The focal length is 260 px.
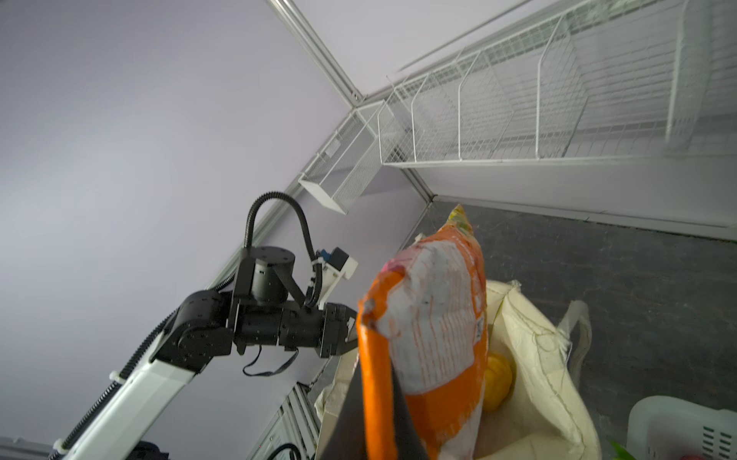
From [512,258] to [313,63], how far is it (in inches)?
26.73

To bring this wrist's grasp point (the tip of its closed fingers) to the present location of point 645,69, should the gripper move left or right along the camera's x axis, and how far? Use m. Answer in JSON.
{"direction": "right", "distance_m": 0.342}

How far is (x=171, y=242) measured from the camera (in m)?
0.582

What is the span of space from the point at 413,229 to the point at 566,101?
0.552m

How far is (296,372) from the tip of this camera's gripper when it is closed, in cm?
84.8

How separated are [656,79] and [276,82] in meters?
0.698

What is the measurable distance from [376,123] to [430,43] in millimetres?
268

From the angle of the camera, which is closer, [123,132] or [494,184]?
[123,132]

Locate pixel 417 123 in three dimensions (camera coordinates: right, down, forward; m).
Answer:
(0.118, -0.242, 0.677)

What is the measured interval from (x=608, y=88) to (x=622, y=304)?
320mm

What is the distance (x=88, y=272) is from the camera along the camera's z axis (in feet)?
1.698

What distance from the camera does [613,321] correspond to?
1.372 feet

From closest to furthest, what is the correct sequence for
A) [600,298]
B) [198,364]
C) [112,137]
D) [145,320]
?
[198,364], [600,298], [112,137], [145,320]

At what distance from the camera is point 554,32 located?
1.009 feet

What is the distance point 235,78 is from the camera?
0.601 m

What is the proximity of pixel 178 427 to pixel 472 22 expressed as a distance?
1055 millimetres

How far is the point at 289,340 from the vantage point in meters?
0.353

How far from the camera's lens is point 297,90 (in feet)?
2.217

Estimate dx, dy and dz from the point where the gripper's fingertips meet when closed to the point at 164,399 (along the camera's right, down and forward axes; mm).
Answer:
(-236, 139, 199)

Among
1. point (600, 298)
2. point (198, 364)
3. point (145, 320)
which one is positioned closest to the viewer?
point (198, 364)

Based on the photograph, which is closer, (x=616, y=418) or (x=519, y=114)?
(x=616, y=418)

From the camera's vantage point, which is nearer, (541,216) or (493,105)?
(493,105)

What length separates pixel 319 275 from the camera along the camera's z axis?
0.386 meters

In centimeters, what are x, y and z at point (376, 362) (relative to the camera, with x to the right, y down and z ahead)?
(0.1, 3.4, 6.8)

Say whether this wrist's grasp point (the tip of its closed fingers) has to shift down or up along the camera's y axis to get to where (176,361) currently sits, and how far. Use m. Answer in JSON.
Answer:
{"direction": "down", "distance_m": 0.099}

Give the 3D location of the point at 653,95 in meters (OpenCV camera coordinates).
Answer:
(0.370, -0.156, 0.339)

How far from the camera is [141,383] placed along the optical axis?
28.0 cm
